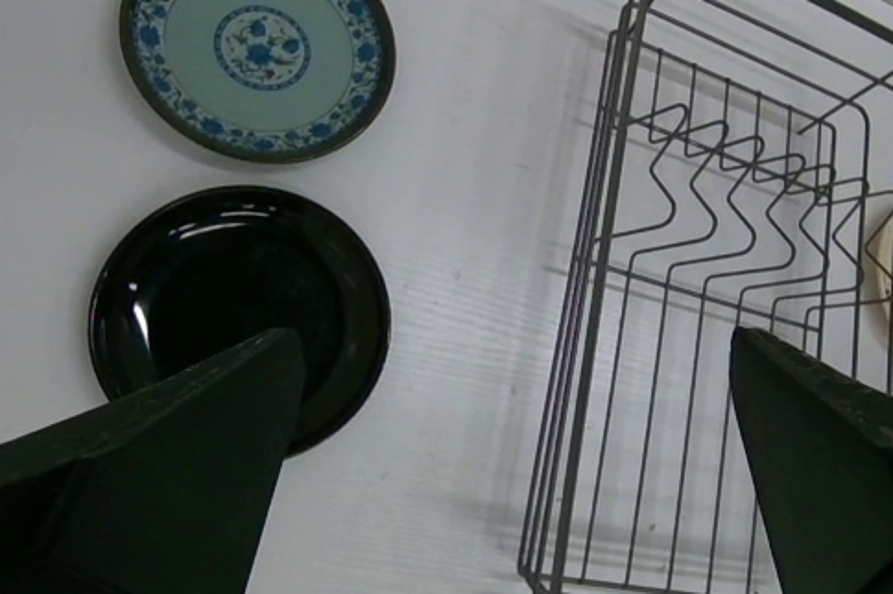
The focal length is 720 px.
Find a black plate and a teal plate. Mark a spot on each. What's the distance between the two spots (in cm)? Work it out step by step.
Black plate: at (227, 264), depth: about 39.4 cm
Teal plate: at (257, 37), depth: about 42.5 cm
Offset in the image plane: about 13.4 cm
Depth offset = 42.5 - 39.4 = 3.1 cm
Distance = sqrt(offset in the image plane^2 + depth offset^2) = sqrt(13.4^2 + 3.1^2) = 13.8 cm
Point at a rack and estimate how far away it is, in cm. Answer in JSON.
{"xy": [768, 124], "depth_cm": 57.8}
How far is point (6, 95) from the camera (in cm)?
37.1
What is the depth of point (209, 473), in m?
0.110
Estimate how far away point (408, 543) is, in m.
0.409
